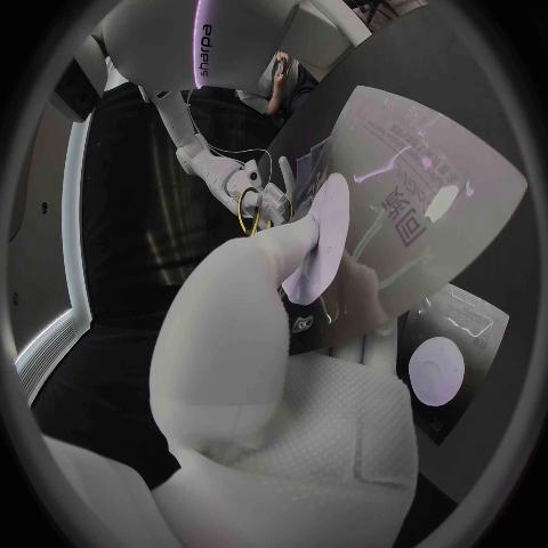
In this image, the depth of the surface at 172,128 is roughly 12.3 inches.
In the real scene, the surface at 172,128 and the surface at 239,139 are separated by 29.8 inches, point to point.
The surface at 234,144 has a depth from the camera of 36.4 inches.
